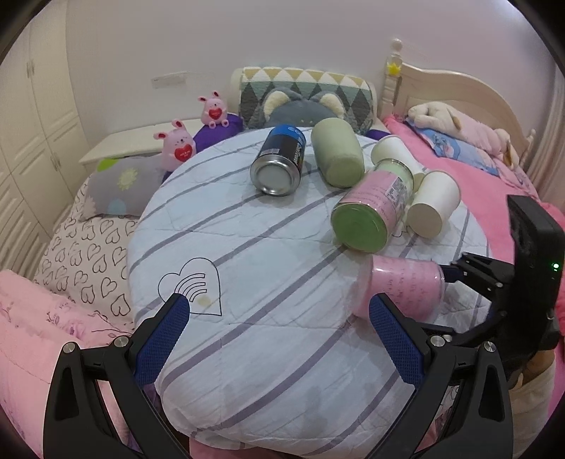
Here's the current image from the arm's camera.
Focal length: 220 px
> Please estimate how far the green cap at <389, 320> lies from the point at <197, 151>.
This photo doesn't show any green cap.
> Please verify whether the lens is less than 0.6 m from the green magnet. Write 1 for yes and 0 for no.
I can't answer that: there isn't a green magnet in the photo.
> Where in the image can you see the triangle-patterned bolster cushion?
<307, 92>
